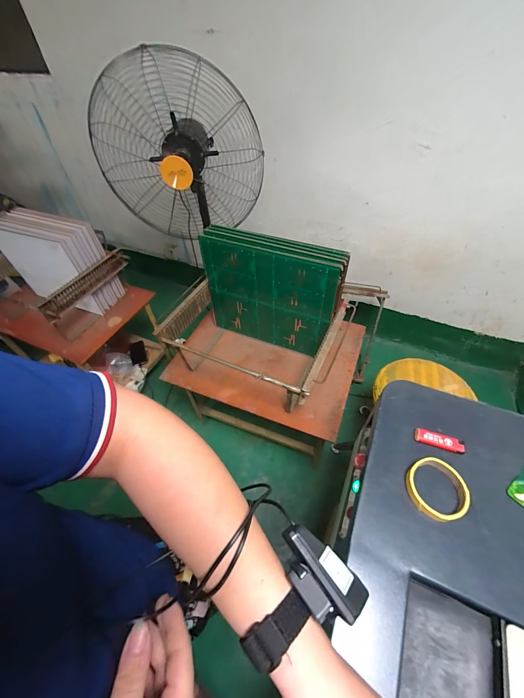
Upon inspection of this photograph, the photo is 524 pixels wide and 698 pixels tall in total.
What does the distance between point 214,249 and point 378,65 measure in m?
0.701

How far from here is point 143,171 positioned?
1074 mm

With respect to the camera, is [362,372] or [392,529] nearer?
[392,529]

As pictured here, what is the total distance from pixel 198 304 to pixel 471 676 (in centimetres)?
101.7

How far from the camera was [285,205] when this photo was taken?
143.6 centimetres

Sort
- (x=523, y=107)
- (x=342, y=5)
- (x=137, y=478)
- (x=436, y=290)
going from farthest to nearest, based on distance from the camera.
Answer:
(x=436, y=290)
(x=523, y=107)
(x=342, y=5)
(x=137, y=478)

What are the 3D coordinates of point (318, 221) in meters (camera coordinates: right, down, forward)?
(0.282, -0.635, 1.442)

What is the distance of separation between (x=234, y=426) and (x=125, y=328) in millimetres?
994

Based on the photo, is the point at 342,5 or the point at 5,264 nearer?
the point at 342,5

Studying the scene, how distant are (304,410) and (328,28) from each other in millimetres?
1029

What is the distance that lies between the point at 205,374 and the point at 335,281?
56.6 cm

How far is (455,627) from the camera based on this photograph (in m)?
0.389

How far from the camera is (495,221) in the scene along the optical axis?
1.139 metres

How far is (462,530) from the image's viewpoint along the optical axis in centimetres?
44.6

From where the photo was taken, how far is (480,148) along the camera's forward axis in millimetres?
995

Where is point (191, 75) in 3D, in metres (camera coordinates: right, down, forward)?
(-0.195, -0.760, 0.803)

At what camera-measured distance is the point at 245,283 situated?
98.7 cm

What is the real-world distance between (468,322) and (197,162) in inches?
57.35

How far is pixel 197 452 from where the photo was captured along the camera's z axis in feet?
0.823

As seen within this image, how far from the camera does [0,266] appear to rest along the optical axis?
49.18 inches

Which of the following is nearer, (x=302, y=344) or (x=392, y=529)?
(x=392, y=529)

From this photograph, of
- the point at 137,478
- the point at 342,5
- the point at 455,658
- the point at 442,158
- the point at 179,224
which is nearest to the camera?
the point at 137,478

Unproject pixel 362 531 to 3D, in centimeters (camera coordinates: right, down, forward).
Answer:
(15.4, 28.0, 44.5)
